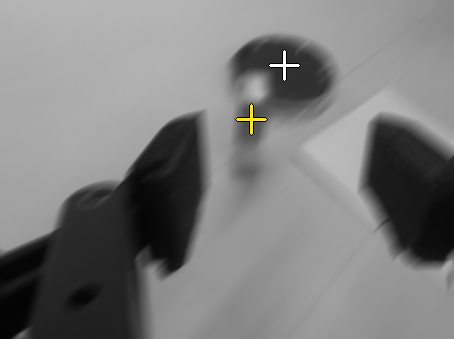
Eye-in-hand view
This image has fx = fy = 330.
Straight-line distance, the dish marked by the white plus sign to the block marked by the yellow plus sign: 0.100 m.
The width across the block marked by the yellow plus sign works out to 0.014 m.
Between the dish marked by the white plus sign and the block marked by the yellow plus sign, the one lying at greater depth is the dish.
